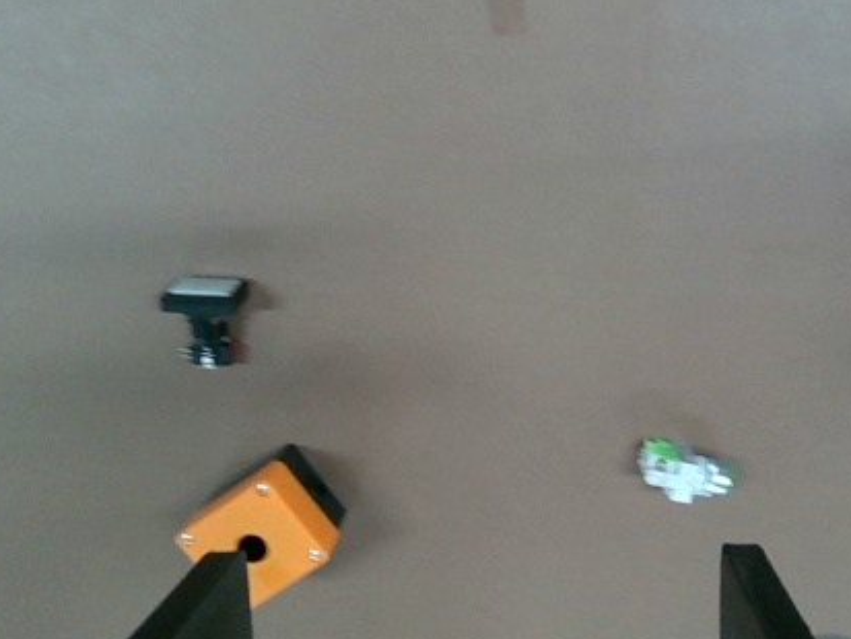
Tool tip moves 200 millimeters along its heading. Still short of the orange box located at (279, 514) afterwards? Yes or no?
yes
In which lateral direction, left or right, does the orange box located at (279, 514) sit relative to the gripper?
left
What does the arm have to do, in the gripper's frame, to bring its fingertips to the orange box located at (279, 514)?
163 millimeters to the left / 134 millimeters down / 351 millimeters forward
